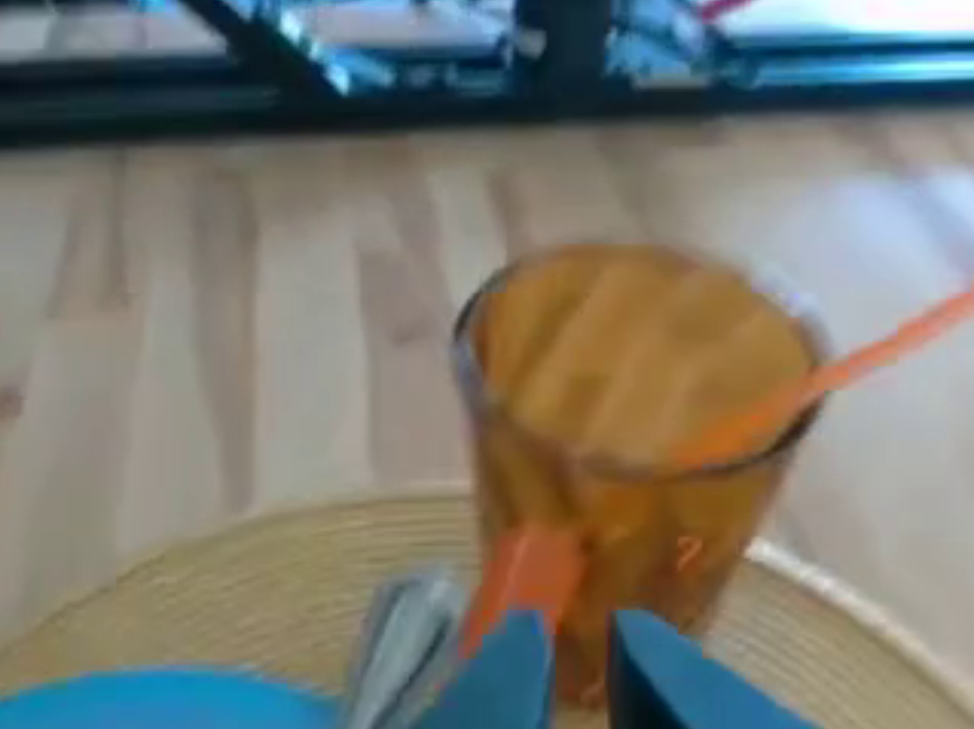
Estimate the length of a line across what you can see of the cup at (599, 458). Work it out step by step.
Physical size ≈ 7.6 cm
Endpoints: (461, 389), (753, 535)
Apparent size = √((753 − 461)² + (535 − 389)²) = 326 px
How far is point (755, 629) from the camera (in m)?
0.313
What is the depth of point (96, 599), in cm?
31.5
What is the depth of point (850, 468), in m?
0.369
